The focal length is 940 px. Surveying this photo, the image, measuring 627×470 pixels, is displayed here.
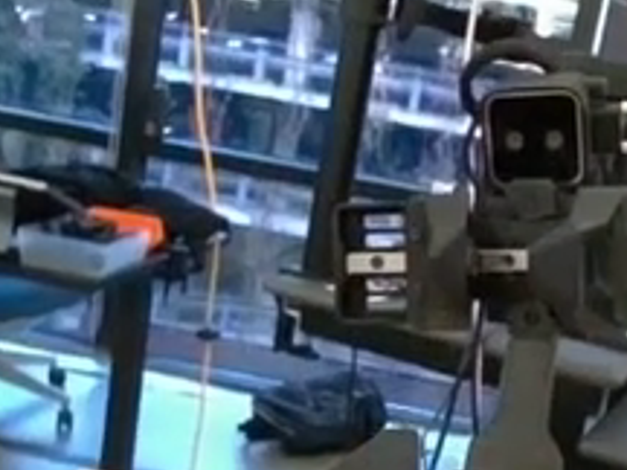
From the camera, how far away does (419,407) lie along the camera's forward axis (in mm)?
3257

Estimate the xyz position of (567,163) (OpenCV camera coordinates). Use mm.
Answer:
(122, -34, 441)

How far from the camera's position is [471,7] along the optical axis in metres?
1.182

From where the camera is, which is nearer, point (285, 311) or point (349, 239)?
point (349, 239)

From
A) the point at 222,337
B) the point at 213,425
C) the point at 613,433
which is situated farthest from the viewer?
the point at 222,337

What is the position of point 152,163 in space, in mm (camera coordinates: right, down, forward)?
(-578, -256, 3689)

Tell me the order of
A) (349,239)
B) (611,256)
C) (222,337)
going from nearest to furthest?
(611,256), (349,239), (222,337)

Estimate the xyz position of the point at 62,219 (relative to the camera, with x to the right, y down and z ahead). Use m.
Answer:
(-0.515, -0.027, 2.106)

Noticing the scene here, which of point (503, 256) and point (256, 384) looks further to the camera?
point (256, 384)

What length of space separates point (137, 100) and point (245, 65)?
0.417 meters

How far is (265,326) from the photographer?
3622 millimetres

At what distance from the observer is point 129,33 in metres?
3.663

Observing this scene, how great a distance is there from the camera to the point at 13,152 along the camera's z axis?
12.544 ft

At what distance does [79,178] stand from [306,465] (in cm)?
120.3

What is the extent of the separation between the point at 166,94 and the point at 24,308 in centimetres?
102.9

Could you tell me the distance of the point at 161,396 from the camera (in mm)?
3419

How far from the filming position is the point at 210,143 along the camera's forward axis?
11.984 ft

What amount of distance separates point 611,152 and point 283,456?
270.4 cm

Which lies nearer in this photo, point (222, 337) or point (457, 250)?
point (457, 250)

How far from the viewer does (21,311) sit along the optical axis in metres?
3.045

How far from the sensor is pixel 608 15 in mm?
866

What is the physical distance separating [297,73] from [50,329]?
130.6cm

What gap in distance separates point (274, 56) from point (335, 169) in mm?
2419
